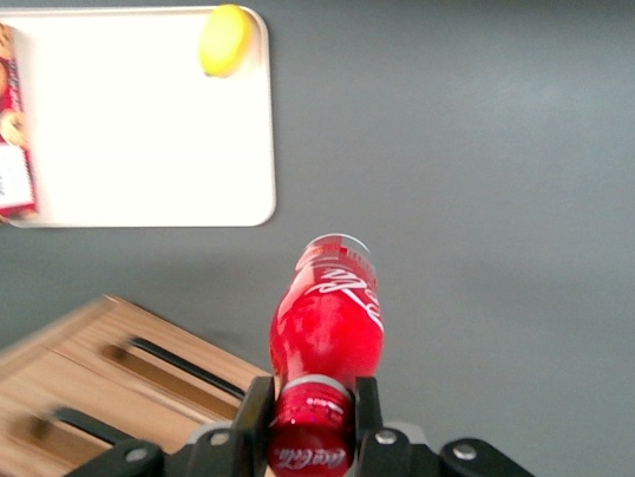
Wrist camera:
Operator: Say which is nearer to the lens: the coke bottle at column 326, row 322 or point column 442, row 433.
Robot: Checking the coke bottle at column 326, row 322 against point column 442, row 433, the one with less depth is the coke bottle at column 326, row 322.
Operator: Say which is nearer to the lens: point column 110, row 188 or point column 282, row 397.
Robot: Checking point column 110, row 188 against point column 282, row 397, the one with less depth is point column 282, row 397.
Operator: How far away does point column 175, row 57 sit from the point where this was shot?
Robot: Looking through the camera, point column 175, row 57 is about 56.9 cm away.
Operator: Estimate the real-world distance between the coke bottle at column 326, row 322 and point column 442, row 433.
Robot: The actual distance between the coke bottle at column 326, row 322 and point column 442, row 433 is close to 57.7 cm.
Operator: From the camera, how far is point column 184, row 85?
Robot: Point column 184, row 85 appears at a camera distance of 57.5 cm.
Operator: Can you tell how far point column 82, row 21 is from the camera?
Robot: Point column 82, row 21 appears at a camera distance of 56.8 cm.
